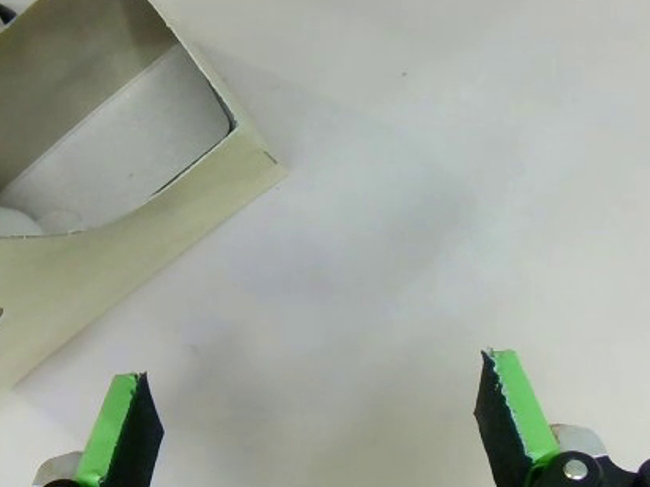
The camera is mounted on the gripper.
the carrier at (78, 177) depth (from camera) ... 26 cm.
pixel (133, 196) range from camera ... 25 cm.
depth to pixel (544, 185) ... 24 cm.
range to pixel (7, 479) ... 25 cm.
